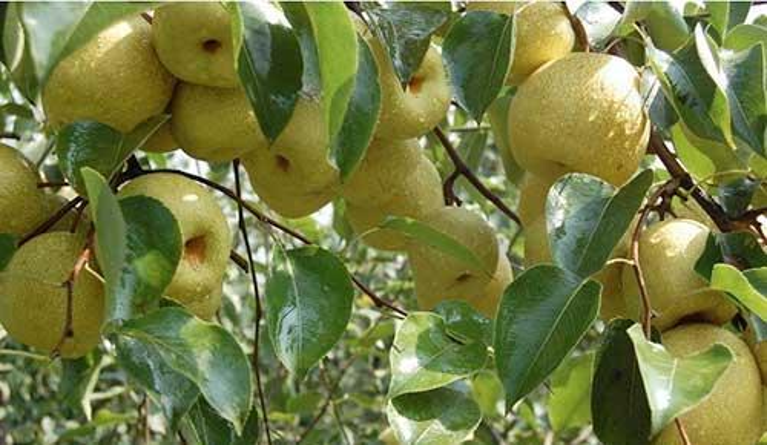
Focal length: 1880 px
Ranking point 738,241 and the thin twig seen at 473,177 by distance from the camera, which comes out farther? The thin twig seen at 473,177
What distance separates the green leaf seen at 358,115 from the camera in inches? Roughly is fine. 40 inches
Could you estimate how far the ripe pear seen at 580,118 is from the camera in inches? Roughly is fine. 45 inches
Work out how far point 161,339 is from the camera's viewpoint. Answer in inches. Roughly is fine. 39 inches
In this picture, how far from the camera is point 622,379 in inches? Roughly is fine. 42 inches
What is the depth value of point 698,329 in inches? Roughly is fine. 43 inches
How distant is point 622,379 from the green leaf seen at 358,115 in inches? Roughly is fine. 8 inches
